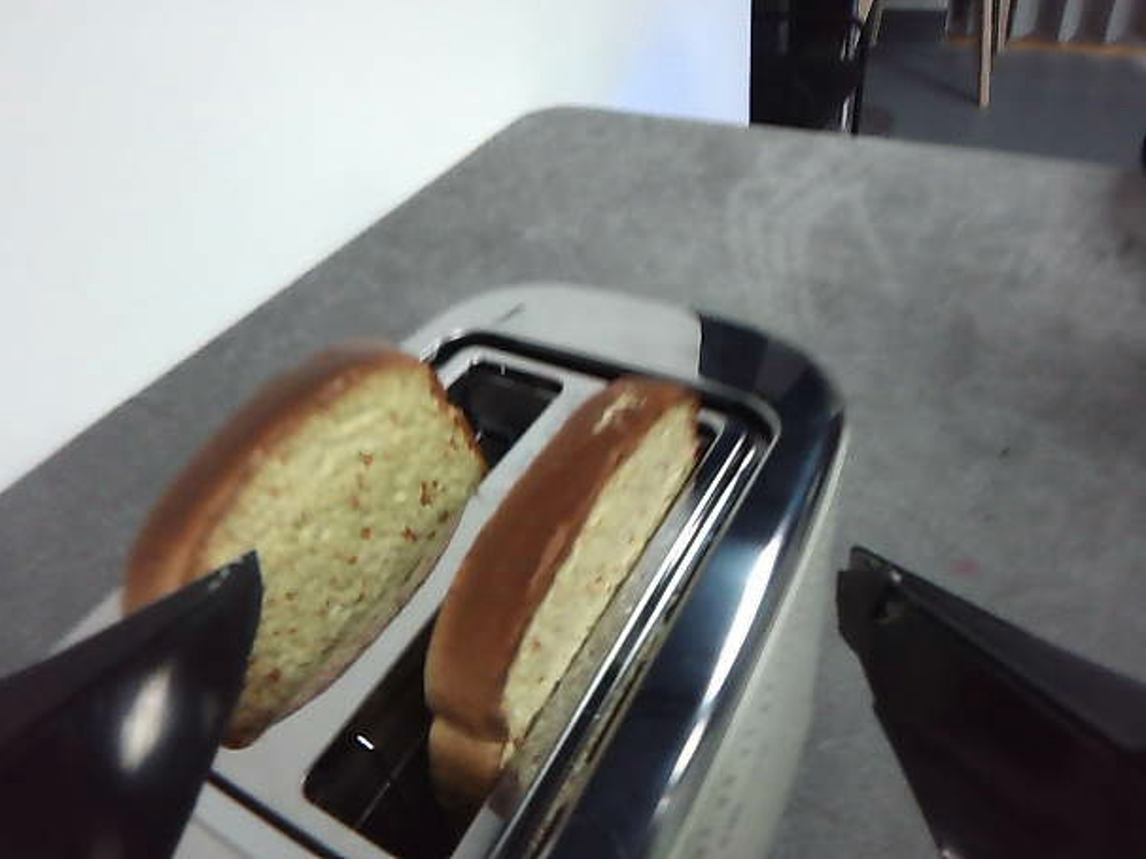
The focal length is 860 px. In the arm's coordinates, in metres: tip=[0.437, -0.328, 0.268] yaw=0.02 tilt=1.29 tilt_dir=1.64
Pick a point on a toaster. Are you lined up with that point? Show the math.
Toaster: pixel (768, 521)
Where the gripper would land if it went straight down: (605, 800)
Error right in the image ≈ 0.046 m
Error up in the image ≈ 0.070 m
Image right, in the arm's axes = (cos(yaw), sin(yaw)) = (cos(0.02), sin(0.02)) = (1.000, 0.020)
Image up, in the arm's axes = (-sin(yaw), cos(yaw)) = (-0.020, 1.000)
Move = error right × image right + error up × image up = 0.046 × (1.000, 0.020) + 0.070 × (-0.020, 1.000) = (0.045, 0.071) m
Target = tip + move = (0.437, -0.328) + (0.045, 0.071) = (0.482, -0.257) m
Length of the move = √(0.045² + 0.071²) = 0.084 m
Lined up (within 0.02 m)? 0.084 ≥ 0.02, so no
